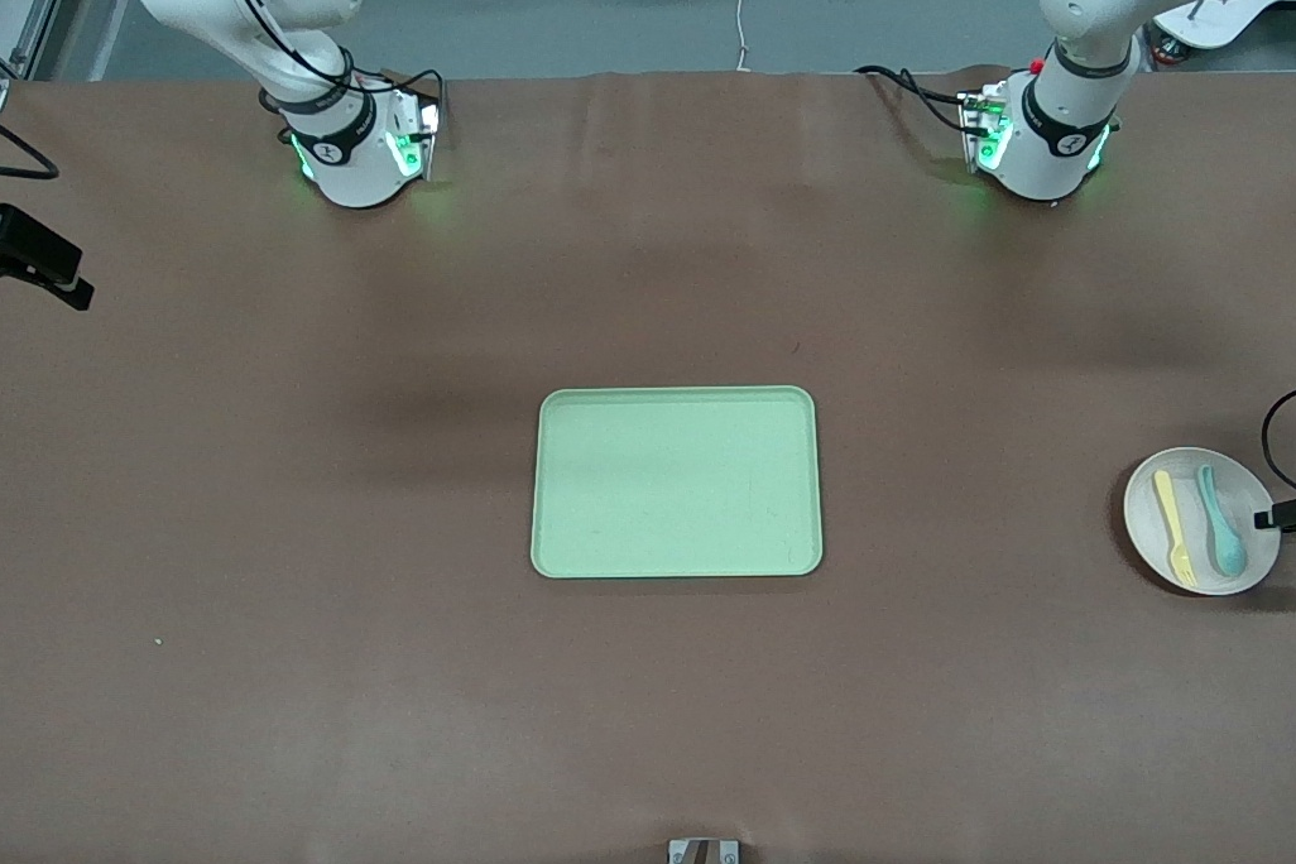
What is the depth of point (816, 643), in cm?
105.6
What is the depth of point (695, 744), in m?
1.02
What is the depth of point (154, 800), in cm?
100.2
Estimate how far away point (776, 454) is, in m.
1.14
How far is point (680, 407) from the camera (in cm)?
116.9
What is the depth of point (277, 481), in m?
1.15
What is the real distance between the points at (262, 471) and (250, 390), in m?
0.13
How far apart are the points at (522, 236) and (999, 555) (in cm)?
83.6
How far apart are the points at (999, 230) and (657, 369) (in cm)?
56.6
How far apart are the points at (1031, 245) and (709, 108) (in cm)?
55.1
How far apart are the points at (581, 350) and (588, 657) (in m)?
0.44
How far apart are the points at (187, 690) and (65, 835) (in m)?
0.20
